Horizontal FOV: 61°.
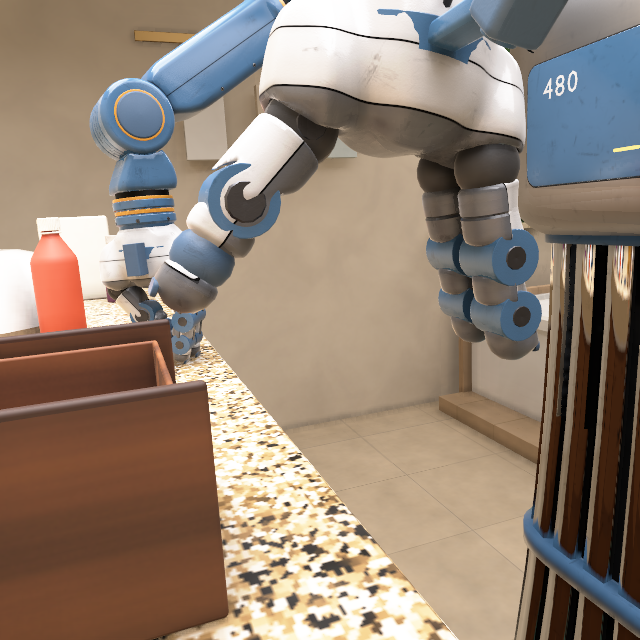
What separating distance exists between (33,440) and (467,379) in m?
3.002

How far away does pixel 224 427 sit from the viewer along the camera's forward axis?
0.385 metres

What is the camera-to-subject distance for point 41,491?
16.9cm

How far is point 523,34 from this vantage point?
0.145 metres

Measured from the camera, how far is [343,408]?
9.636 feet

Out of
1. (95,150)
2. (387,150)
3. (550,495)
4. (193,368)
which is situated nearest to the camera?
(387,150)

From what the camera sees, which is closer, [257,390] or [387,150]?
[387,150]

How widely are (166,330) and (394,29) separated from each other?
7.72 inches

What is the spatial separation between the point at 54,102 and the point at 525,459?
2.484 meters

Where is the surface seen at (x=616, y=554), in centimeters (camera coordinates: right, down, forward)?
(34.0, 26.9, 62.6)

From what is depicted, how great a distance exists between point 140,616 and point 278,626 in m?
0.048

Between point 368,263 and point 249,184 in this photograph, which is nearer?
point 249,184

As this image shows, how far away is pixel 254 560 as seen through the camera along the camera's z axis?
0.232 meters

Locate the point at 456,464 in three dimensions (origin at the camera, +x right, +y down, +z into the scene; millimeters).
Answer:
(586, 620, 2345)

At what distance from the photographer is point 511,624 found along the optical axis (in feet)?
4.688

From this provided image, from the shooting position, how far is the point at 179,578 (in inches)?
7.47

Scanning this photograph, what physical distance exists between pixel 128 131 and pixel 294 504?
389 mm

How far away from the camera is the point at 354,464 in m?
2.399

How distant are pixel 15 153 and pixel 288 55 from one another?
8.060ft

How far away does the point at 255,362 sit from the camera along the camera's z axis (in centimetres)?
272.4

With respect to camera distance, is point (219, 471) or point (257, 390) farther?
point (257, 390)

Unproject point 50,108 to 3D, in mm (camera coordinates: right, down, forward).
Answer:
(-1109, -870, 2248)

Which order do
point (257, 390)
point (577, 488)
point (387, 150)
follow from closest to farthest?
point (387, 150) < point (577, 488) < point (257, 390)
